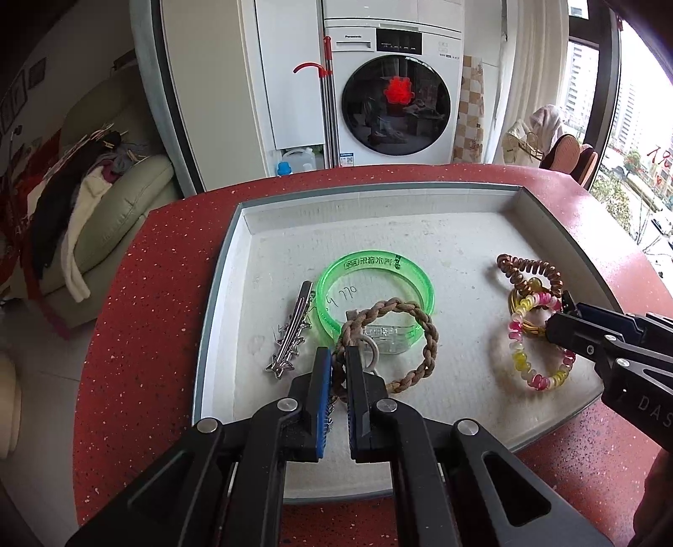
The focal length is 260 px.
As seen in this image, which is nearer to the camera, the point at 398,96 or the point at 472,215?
the point at 472,215

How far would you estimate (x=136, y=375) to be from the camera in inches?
5.68

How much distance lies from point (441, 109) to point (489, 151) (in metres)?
0.442

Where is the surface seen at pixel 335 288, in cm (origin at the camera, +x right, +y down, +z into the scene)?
(-0.3, 0.0, 17.9)

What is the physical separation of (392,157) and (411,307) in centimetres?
116.7

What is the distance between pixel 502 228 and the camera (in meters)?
0.219

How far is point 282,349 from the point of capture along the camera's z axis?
0.481 feet

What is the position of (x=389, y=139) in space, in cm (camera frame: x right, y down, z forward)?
(22.8, -67.3, 102.6)

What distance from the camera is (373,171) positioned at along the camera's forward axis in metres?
0.307

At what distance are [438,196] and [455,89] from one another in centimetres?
110.6

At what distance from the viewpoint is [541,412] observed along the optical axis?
4.33 inches

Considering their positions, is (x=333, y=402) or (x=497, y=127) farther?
(x=497, y=127)

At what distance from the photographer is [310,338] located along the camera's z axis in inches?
6.12

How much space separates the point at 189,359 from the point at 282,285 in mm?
87

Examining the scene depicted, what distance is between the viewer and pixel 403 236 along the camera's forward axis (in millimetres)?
212

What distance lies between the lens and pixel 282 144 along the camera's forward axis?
3.456 feet

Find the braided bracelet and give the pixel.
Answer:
[414,337]

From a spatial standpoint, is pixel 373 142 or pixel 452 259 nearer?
pixel 452 259
